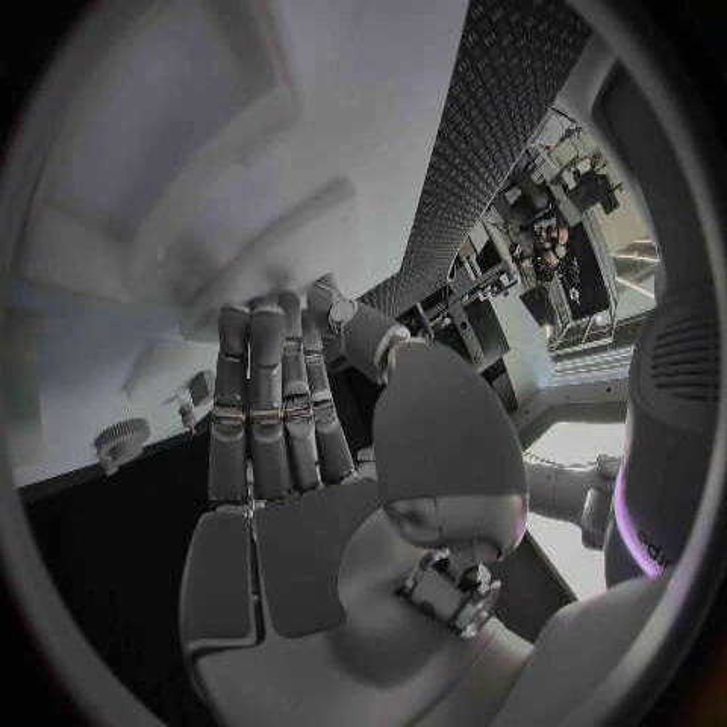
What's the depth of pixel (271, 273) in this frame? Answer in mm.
103 millimeters.
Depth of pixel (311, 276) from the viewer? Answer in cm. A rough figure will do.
13 centimeters.
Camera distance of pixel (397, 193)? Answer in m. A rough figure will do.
0.11 meters.
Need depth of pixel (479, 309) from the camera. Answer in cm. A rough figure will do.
112 centimeters.
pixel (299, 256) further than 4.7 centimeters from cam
Yep.
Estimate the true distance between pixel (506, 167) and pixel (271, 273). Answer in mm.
230 millimeters.
